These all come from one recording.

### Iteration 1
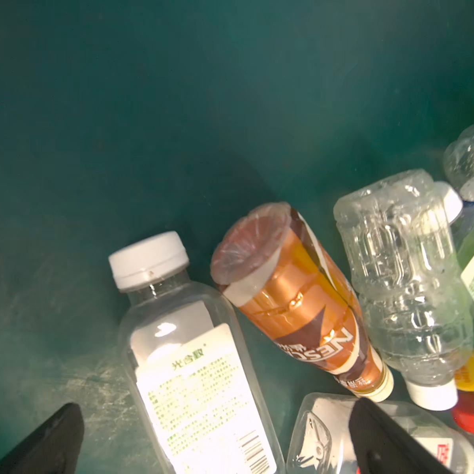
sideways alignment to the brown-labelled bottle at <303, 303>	Right 0.047 meters.

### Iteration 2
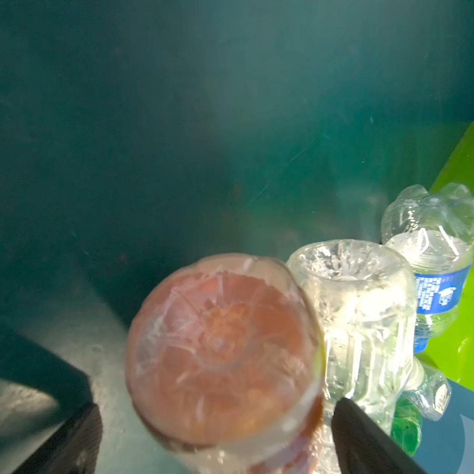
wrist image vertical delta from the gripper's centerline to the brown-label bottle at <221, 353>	Up 0.034 meters.

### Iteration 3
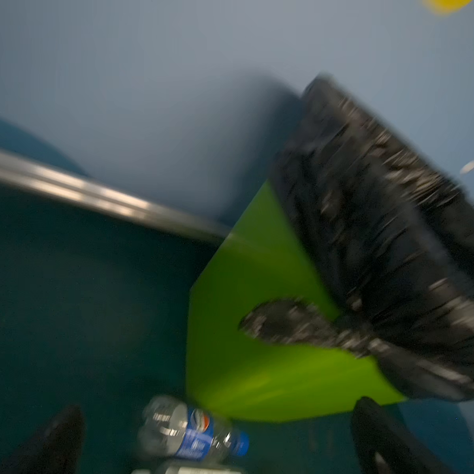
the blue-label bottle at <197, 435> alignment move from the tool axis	Left 0.019 meters / down 0.264 meters.
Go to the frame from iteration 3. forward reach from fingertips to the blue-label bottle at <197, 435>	0.153 meters.
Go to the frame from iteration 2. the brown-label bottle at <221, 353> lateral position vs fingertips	Right 0.003 meters.
